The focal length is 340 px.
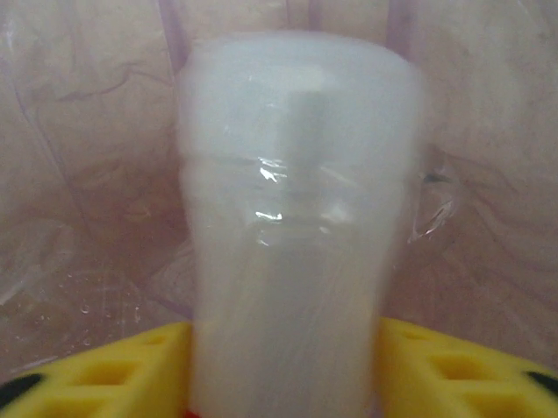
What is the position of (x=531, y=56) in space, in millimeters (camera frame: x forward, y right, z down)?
(88, 66, -40)

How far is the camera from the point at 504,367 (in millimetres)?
64

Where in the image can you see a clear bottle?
(301,217)

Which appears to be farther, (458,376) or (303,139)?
(303,139)

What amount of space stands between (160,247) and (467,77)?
0.258m

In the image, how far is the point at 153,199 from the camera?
0.756 ft

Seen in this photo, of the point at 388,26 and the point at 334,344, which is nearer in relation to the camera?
the point at 334,344

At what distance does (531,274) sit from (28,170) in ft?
0.678

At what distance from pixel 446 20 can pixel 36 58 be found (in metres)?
0.130

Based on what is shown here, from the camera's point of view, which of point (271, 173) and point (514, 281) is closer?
point (271, 173)

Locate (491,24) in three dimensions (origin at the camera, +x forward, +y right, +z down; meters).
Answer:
(0.089, 0.056, -0.048)

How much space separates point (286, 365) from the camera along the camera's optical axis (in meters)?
0.079

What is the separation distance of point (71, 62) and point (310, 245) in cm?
10.9

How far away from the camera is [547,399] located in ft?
0.180

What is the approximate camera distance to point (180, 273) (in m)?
0.308

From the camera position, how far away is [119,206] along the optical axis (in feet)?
0.694

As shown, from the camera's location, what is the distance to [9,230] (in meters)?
0.157

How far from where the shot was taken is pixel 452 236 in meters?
0.155
